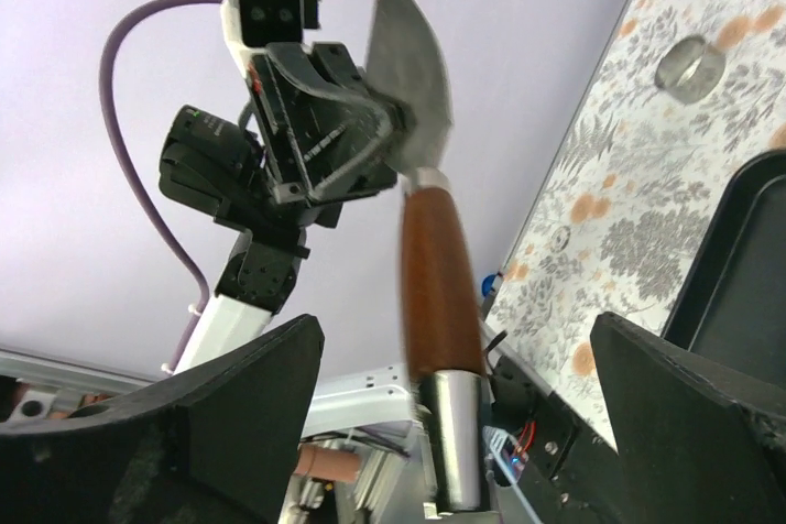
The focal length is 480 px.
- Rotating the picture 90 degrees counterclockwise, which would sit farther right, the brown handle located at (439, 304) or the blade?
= the brown handle
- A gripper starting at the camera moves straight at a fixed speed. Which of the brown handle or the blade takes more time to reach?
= the blade
